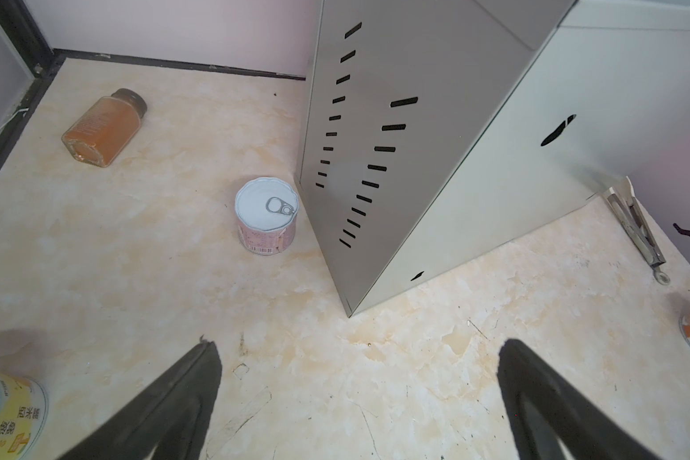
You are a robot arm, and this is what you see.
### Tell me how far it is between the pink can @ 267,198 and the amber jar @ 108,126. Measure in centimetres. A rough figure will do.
23 cm.

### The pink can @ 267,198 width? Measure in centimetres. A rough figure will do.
7 cm.

